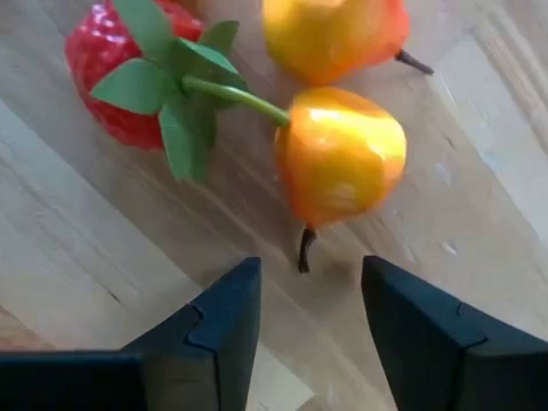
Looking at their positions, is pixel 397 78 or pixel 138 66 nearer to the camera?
pixel 138 66

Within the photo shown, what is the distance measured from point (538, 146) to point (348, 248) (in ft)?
0.214

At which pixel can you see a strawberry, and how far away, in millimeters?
(128,69), 66 millimeters

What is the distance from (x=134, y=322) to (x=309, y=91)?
3.25 inches

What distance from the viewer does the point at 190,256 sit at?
4.23 inches

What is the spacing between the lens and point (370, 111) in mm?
83

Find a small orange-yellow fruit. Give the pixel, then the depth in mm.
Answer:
(340,151), 78 mm

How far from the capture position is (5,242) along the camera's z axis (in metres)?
0.102

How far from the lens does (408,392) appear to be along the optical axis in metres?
0.077

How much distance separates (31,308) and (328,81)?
10.3cm

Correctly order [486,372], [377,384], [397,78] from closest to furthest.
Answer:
[486,372], [397,78], [377,384]

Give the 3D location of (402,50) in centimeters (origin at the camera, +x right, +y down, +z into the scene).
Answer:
(3.4, -4.1, 9.7)

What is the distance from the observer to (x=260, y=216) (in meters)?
0.107

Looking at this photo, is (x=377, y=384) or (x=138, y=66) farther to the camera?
(x=377, y=384)

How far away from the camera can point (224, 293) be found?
7.8 cm

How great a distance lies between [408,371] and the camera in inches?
3.02

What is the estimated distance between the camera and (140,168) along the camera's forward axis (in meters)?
0.101

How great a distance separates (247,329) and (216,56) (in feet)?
0.191

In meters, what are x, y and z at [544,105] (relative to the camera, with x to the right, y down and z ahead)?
(0.080, -0.030, 0.107)
